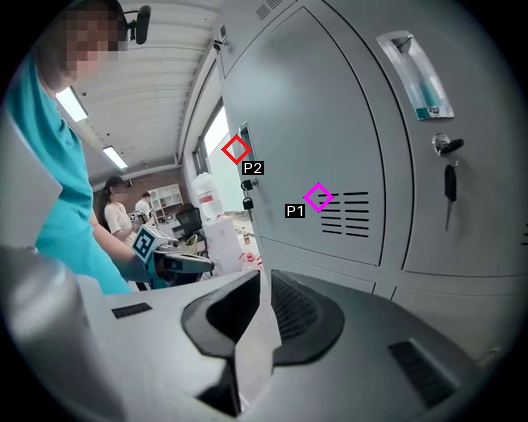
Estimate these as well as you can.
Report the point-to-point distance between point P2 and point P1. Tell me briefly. Looks like 9.3 inches.
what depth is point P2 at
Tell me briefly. 11.5 inches or so.
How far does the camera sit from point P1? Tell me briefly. 6.8 inches.
